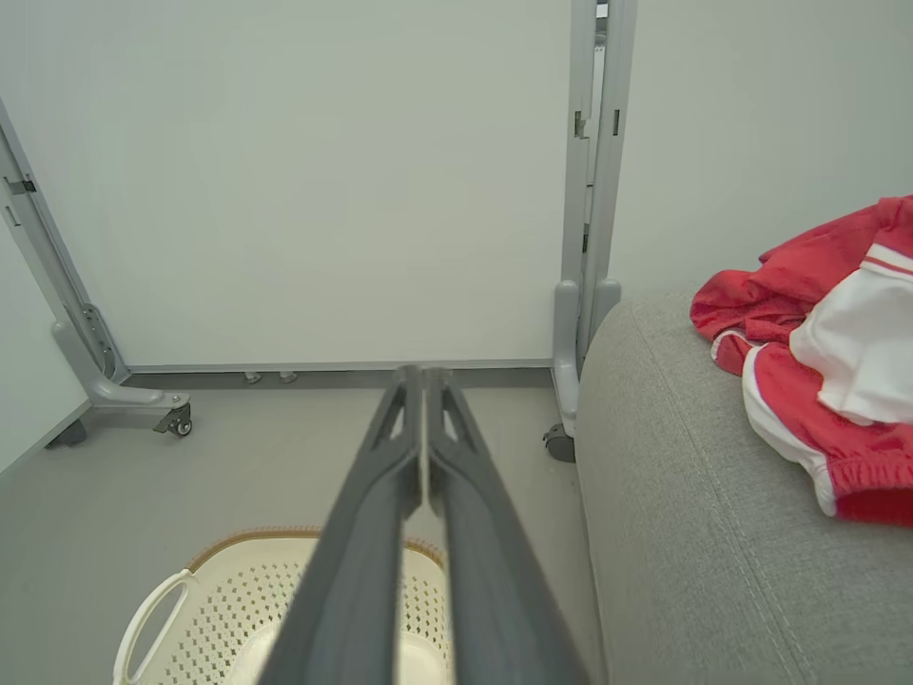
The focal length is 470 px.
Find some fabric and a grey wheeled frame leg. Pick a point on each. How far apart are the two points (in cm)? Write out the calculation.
Fabric: at (861, 331), depth ≈ 26.8 cm
Grey wheeled frame leg: at (108, 396), depth ≈ 92.0 cm
Gap in the image plane ≈ 87.0 cm
Depth gap = 92.0 - 26.8 = 65.2 cm
Total distance = √(gap in the image plane² + depth gap²) = √(87.0² + 65.2²) = 108.7 cm
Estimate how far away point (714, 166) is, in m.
0.68
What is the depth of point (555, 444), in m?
0.75
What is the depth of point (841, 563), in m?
0.22
